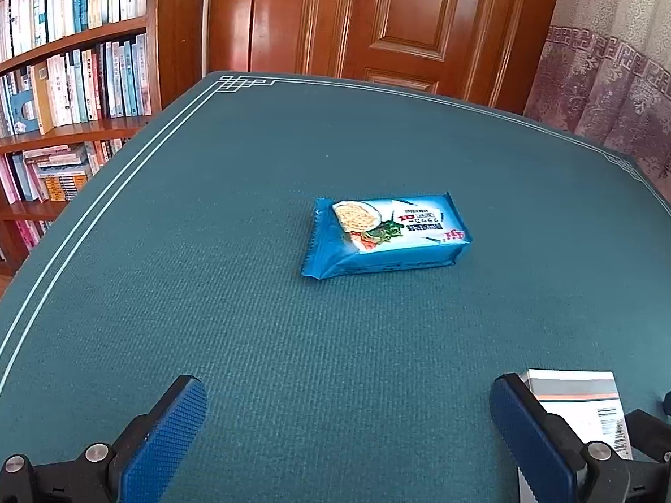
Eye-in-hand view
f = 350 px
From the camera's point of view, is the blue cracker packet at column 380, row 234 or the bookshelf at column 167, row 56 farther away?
The bookshelf
